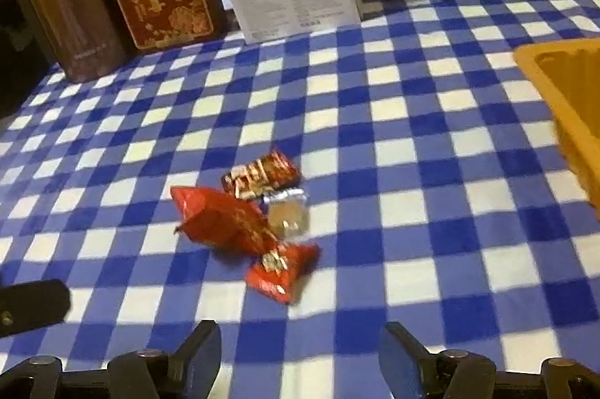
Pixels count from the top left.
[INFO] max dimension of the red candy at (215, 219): 0.062m
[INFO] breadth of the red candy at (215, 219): 0.032m
